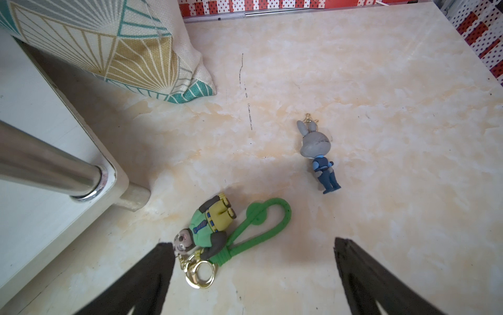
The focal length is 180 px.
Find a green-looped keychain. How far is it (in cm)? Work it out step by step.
Location: (257, 209)
Edge pixels: (185, 276), (288, 203)
Size in the image = √((288 - 185)² + (276 - 203)²) = 126 px
True size ≈ 12.3 cm
Distance from the camera = focal length × true size / size in the image = 180 × 12.3 / 126 = 17.6 cm
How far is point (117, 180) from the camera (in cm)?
15.1
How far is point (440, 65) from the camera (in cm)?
27.0
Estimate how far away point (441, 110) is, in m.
0.24
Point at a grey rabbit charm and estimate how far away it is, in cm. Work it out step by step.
Location: (315, 148)
Edge pixels: (299, 120), (338, 188)
Size in the image = √((338 - 299)² + (188 - 120)²) = 78 px
True size ≈ 8.5 cm
Distance from the camera = focal length × true size / size in the image = 180 × 8.5 / 78 = 19.6 cm
